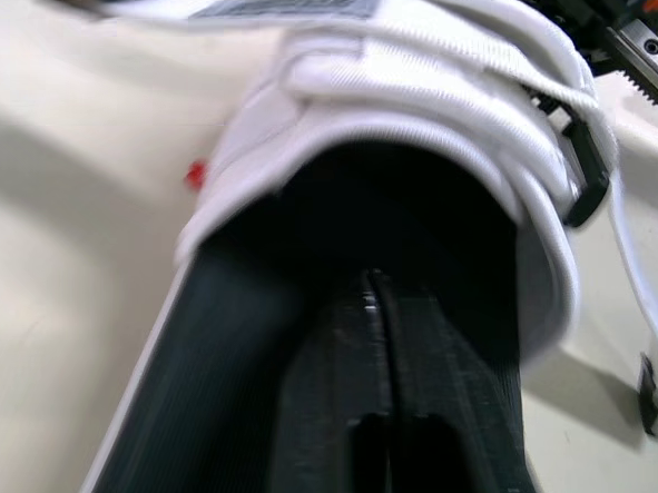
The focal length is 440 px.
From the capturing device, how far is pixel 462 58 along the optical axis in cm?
8.4

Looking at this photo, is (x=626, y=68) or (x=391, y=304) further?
(x=626, y=68)

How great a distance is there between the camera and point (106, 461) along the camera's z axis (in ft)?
0.233

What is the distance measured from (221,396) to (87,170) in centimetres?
9.9

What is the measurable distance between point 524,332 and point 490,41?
0.063m

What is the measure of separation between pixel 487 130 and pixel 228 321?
6.0cm

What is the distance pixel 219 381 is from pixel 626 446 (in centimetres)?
13.9

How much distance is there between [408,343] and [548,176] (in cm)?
4.4

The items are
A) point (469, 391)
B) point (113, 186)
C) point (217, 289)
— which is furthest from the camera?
point (113, 186)

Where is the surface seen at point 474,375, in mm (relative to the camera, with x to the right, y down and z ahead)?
(21, 19, 63)

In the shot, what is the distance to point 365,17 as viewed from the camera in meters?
0.083

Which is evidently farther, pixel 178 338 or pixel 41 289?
pixel 41 289

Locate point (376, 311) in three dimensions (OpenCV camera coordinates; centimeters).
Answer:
(0.8, 1.1, 7.3)

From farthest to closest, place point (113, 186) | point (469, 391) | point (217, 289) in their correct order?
point (113, 186) → point (217, 289) → point (469, 391)

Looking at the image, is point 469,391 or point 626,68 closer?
point 469,391

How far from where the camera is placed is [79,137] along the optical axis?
145mm

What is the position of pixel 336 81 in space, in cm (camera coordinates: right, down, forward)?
(0.1, -3.0, 7.9)

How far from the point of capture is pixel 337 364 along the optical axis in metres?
0.063

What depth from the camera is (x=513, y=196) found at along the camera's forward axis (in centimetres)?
8.6

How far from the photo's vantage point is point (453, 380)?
0.201ft

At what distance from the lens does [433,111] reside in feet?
0.261

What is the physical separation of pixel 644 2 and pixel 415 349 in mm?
146

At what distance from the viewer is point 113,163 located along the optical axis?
0.470ft
